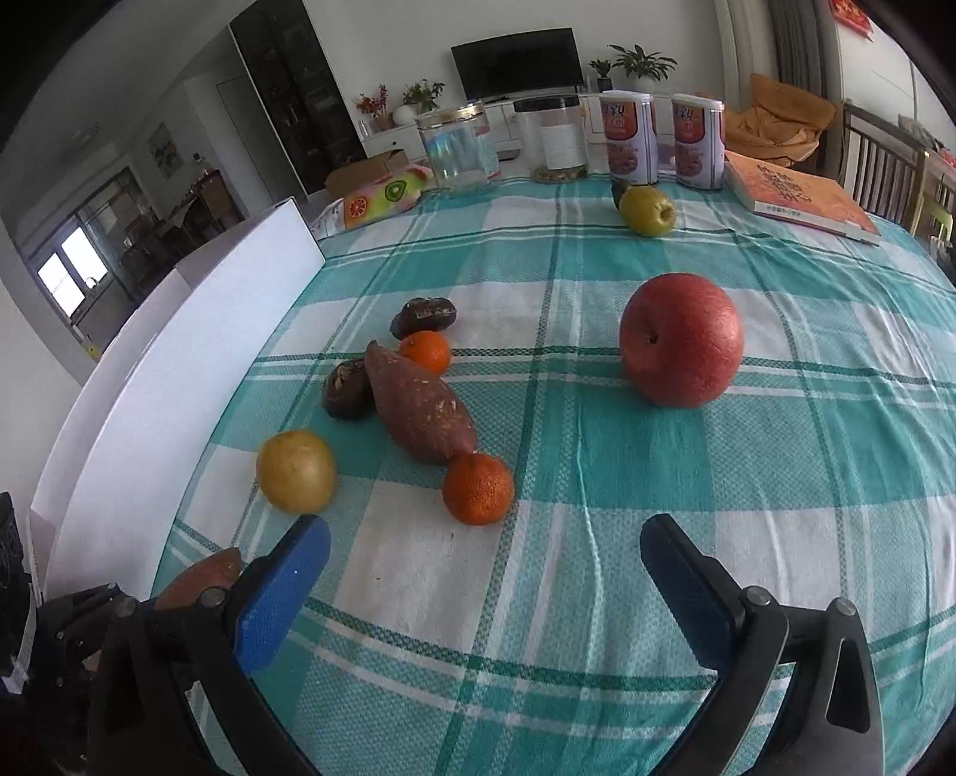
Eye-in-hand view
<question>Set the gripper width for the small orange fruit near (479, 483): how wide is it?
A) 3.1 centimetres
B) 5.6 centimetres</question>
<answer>A) 3.1 centimetres</answer>
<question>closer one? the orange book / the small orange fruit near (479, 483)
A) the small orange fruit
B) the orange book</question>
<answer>A) the small orange fruit</answer>
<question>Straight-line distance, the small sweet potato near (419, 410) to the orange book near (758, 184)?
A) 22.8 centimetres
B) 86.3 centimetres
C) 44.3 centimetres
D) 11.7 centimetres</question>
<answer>C) 44.3 centimetres</answer>
